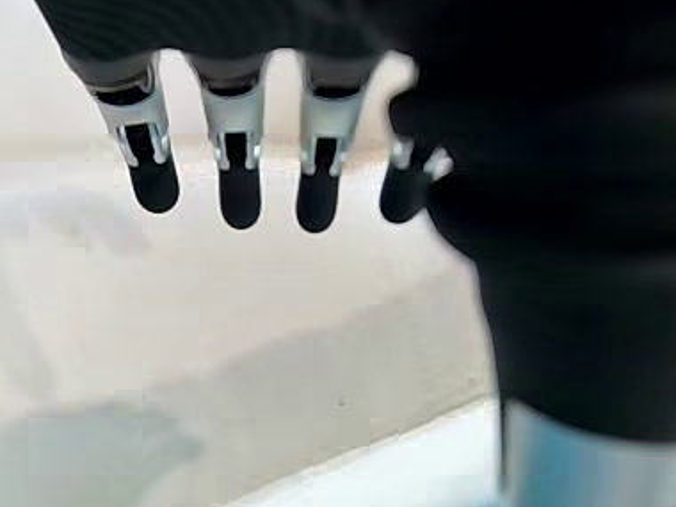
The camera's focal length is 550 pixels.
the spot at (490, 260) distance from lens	2.6 inches
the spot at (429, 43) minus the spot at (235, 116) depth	-3.7 inches
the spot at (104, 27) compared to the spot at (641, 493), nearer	The spot at (641, 493)
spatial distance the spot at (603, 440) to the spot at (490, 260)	1.1 inches
